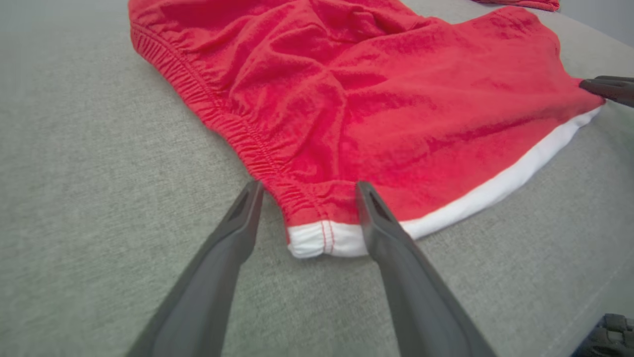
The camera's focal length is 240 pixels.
Who's farther from the camera here, pixel (x=174, y=21) or pixel (x=108, y=280)?
pixel (x=174, y=21)

Can you tell me whether pixel (x=193, y=136) or pixel (x=511, y=82) is closer to the camera?
pixel (x=193, y=136)

what is distance of pixel (x=151, y=153) to the camera
Give it in cm. Leave out the unit.
13.6

Is it pixel (x=397, y=245) or pixel (x=286, y=339) that's closer to the camera?
pixel (x=397, y=245)

How much distance lies between pixel (x=511, y=82) and pixel (x=397, y=245), point to point (cm)? Leave out the unit.
19.2

